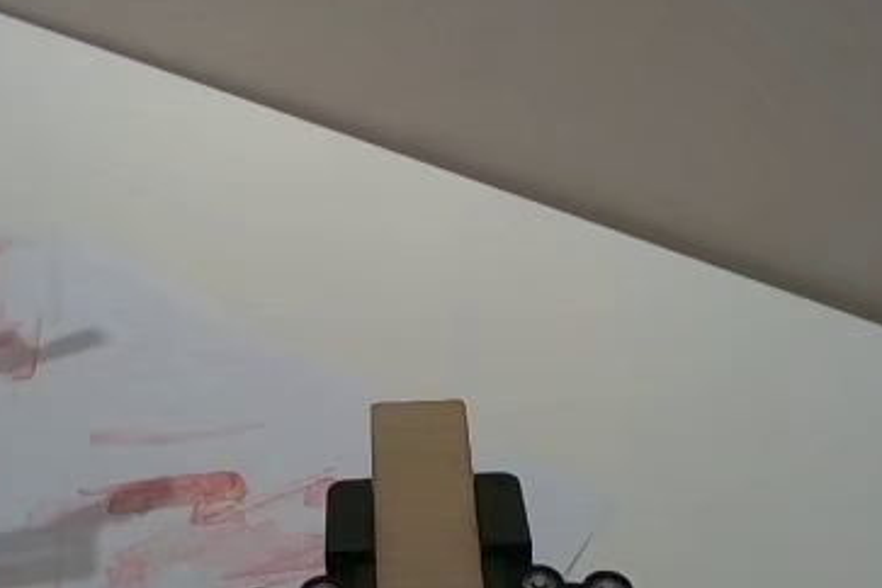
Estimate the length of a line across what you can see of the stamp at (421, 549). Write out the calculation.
Physical span ≈ 1.7 cm
Opposite edges: (375, 552), (482, 547)
Span in the image = √((482 − 375)² + (552 − 547)²) = 107 px
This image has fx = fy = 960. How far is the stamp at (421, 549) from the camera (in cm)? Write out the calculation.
Distance from the camera = focal length × physical span ÷ span in the image = 960 × 1.7 ÷ 107 = 15.3 cm
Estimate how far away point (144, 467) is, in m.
0.299
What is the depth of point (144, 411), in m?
0.319
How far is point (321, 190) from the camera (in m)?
0.436
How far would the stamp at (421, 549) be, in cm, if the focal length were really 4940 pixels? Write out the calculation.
Distance from the camera = focal length × physical span ÷ span in the image = 4940 × 1.7 ÷ 107 = 78.5 cm
